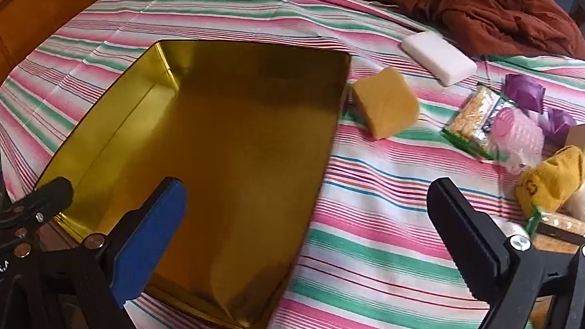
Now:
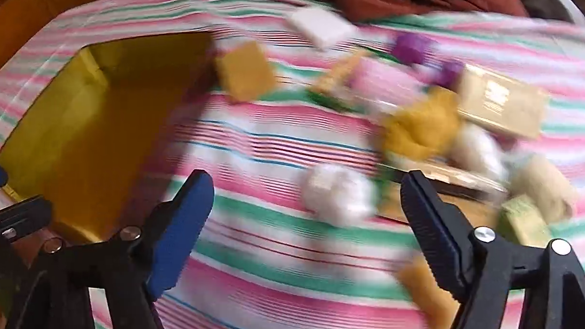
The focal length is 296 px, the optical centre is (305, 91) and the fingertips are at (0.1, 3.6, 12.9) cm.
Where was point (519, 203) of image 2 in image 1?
out of view
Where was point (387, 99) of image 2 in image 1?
[527, 150]
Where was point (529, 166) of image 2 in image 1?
out of view
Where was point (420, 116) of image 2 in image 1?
[558, 171]
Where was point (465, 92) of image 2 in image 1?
[583, 147]
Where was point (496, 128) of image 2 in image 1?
out of view
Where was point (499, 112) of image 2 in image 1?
out of view
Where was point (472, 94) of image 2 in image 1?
out of view
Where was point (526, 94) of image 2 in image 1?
out of view
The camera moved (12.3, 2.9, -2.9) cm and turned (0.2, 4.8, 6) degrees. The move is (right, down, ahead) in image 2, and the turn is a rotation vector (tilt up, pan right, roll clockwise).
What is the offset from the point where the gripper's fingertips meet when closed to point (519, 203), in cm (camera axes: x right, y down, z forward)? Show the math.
In image 1: out of view, so can't triangulate
Estimated depth ≈ 18.1 cm
Right of the camera ≈ 17.4 cm
Down from the camera ≈ 9.1 cm
From the fingertips = (right, down, depth) − fingertips = (17.4, 9.1, 18.1) − (0.1, 3.6, 12.9) = (17.3, 5.5, 5.2) cm
Between the fingers? no
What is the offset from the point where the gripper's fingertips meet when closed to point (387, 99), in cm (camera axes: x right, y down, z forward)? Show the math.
In image 1: (527, 150)
Lens distortion: too large to triangulate
Estimated depth ≈ 27.8 cm
Right of the camera ≈ 7.9 cm
Down from the camera ≈ 0.8 cm
From the fingertips = (right, down, depth) − fingertips = (7.9, 0.8, 27.8) − (0.1, 3.6, 12.9) = (7.8, -2.8, 14.9) cm
Between the fingers? no
